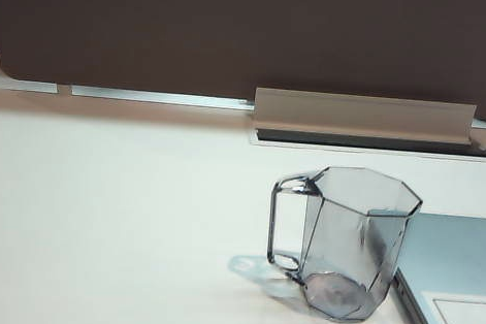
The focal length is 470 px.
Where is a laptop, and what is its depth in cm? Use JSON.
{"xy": [472, 274], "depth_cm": 40.5}
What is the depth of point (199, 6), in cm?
71.6
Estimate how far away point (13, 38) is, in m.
0.737
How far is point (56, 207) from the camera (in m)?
0.476
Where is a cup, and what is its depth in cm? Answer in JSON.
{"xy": [334, 264], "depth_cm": 34.6}
